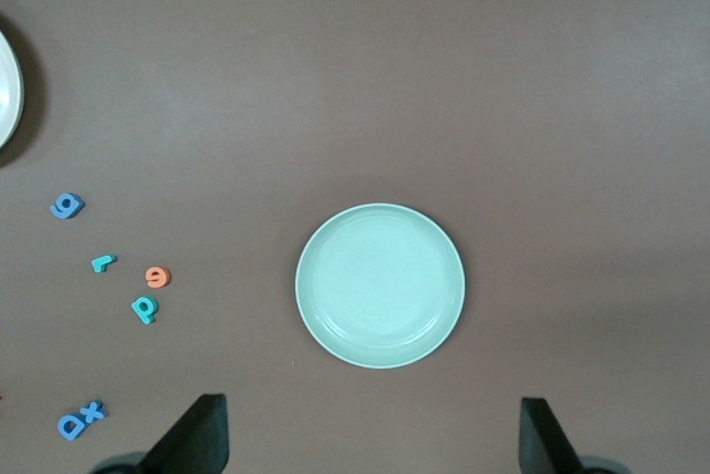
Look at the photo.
Prompt: my fingertips and the green plate located at (380, 285): how far apart? Give it in m. Round it.
Response: ~0.44 m

